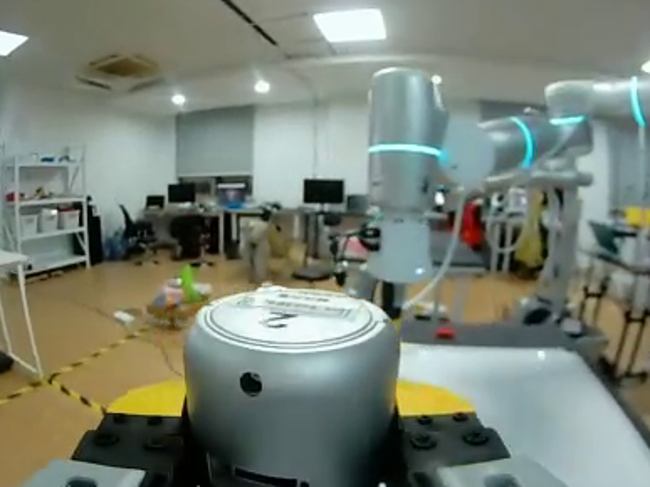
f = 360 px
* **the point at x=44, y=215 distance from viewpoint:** 349 centimetres.
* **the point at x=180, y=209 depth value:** 533 centimetres.
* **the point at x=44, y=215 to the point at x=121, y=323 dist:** 237 centimetres.
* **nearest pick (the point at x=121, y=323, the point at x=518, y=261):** The point at x=121, y=323.
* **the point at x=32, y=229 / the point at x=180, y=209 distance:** 242 centimetres.
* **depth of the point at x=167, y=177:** 575 centimetres.
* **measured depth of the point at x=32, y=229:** 334 centimetres.
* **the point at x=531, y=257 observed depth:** 380 centimetres.
